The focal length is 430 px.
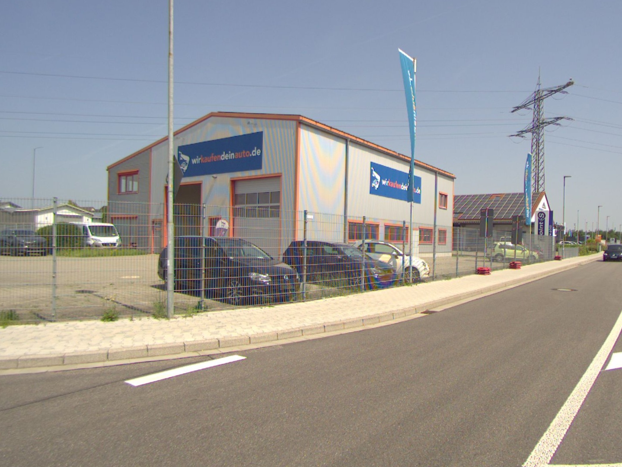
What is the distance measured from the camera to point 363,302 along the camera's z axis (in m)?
9.74

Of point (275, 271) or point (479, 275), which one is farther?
point (479, 275)

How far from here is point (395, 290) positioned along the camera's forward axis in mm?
11803

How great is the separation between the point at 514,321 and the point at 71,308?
29.1 feet

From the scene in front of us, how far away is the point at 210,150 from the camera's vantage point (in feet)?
87.9

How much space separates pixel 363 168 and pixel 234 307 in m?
20.4

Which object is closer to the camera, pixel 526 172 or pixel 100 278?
pixel 100 278

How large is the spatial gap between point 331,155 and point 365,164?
3.78m

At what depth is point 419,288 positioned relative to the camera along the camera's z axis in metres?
12.5

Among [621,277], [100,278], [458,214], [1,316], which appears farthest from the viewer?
[458,214]

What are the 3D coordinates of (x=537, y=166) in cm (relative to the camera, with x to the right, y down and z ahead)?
(4248, -1206, 7777)

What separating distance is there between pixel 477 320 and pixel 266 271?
4521 mm

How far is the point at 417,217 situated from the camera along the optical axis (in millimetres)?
34324

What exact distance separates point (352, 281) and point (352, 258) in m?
0.62

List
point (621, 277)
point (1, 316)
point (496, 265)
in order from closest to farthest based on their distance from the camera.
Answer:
point (1, 316)
point (621, 277)
point (496, 265)

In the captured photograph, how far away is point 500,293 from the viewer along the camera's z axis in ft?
41.4

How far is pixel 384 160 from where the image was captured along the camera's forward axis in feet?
97.9

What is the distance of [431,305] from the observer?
10457mm

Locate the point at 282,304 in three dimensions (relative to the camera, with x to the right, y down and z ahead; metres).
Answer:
(-0.62, 1.48, 9.29)

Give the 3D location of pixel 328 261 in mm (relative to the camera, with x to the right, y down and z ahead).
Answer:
(459, 670, 10747)

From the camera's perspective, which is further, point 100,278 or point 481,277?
point 481,277

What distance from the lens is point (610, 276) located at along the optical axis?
18056 millimetres

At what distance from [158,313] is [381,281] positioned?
7051 millimetres
